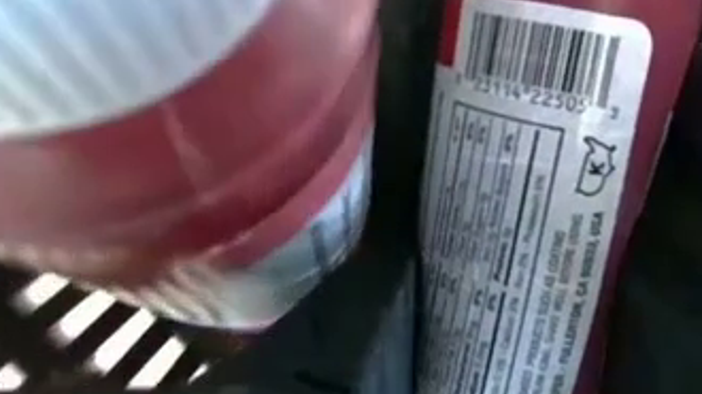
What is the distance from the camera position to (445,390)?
0.089 meters

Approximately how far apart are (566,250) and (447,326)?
0.018 m

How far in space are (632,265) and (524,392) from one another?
0.021 meters

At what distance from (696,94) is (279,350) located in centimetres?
7.8

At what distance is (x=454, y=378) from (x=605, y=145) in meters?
0.035

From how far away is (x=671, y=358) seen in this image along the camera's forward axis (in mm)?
71

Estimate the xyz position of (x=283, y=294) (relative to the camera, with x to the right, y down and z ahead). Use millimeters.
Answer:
(-8, 12, 88)

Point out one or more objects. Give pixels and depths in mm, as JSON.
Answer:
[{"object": "red bottle", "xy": [535, 158], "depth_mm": 77}]

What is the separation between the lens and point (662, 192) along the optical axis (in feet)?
0.383

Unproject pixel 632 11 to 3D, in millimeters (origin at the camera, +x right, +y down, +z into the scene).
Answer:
(31, -20, 70)

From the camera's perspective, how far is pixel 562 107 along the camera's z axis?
0.074 metres

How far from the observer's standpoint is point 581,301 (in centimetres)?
8.2

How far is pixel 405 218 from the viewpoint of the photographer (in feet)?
0.355

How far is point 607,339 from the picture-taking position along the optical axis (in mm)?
88

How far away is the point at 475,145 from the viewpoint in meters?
0.081
